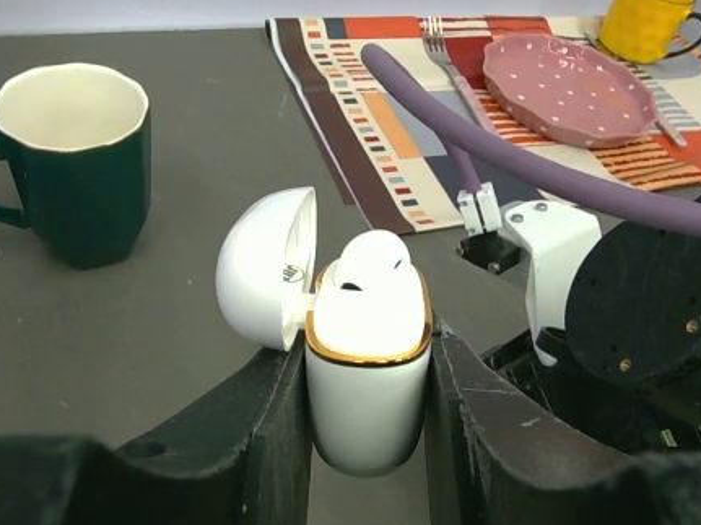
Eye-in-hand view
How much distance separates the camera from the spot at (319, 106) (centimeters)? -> About 59.8 cm
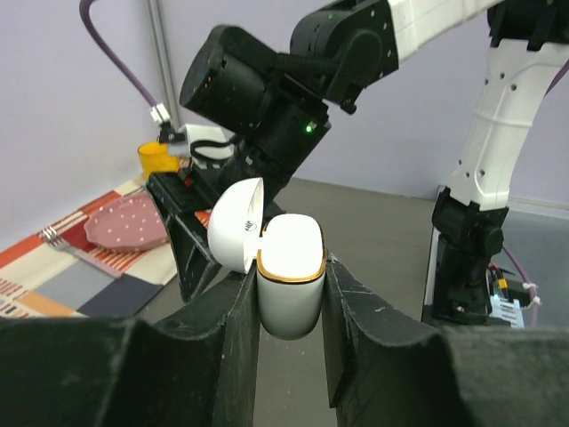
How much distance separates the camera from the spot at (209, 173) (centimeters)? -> About 32.9 cm
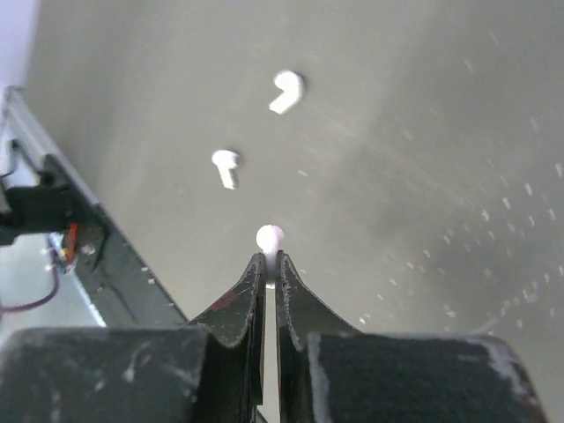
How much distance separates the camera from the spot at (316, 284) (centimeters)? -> About 25.5 cm
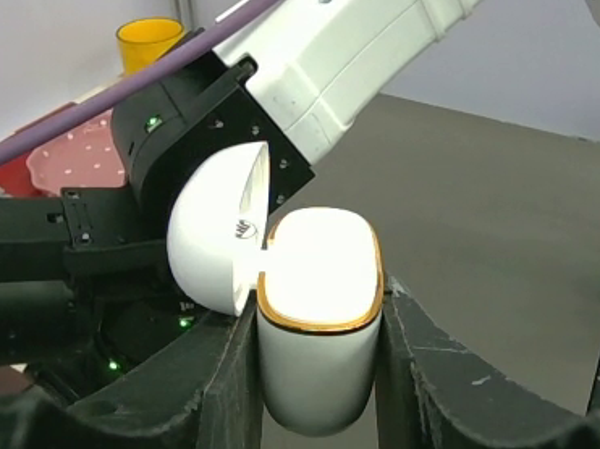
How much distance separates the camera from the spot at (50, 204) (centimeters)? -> About 27.5 cm
